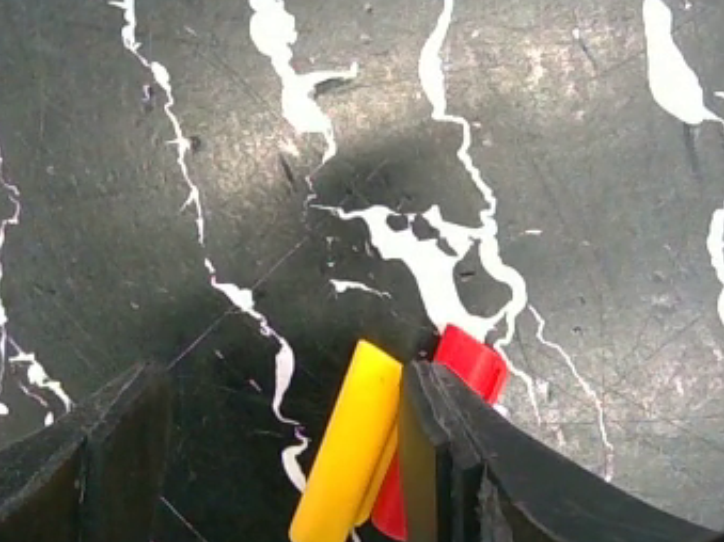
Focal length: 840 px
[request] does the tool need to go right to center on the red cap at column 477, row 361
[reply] yes
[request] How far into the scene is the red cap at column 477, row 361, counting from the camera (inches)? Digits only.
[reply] 6.1
